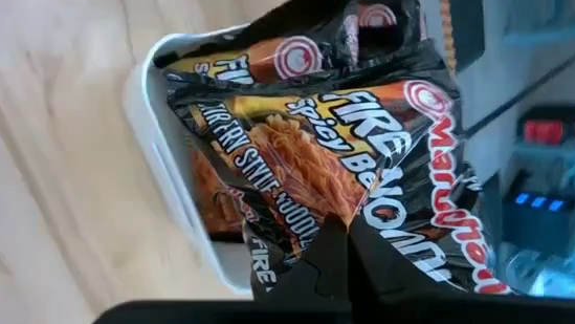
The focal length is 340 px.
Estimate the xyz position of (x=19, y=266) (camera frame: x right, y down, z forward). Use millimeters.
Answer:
(-149, 58, 193)

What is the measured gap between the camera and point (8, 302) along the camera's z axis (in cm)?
19.3

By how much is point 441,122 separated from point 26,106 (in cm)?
20.7

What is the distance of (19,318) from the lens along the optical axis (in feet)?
0.643

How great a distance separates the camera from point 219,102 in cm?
13.1

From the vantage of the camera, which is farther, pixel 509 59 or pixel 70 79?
pixel 509 59

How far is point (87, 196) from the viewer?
0.210 metres

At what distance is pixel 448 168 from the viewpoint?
123mm

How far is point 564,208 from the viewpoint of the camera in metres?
2.268

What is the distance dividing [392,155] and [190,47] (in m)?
0.132

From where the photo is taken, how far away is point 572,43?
219.4 centimetres

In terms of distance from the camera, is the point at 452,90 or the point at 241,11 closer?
the point at 452,90

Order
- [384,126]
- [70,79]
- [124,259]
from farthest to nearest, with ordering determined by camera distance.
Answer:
[124,259] > [70,79] > [384,126]

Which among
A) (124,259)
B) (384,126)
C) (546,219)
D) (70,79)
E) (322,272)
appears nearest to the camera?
(322,272)

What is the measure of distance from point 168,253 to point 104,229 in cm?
4.7

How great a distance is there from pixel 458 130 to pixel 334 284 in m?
0.093

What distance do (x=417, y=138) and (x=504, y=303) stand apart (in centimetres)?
9.2

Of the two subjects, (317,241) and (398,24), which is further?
(398,24)

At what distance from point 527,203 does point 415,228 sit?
291.1 centimetres

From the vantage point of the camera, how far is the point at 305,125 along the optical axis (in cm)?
11.5

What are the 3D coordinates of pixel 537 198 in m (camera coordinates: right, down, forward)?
(1.869, 0.273, 2.413)

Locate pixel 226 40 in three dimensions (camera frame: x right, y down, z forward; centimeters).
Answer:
(-3.3, -6.6, 18.8)

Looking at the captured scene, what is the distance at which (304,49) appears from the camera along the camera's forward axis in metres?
0.168
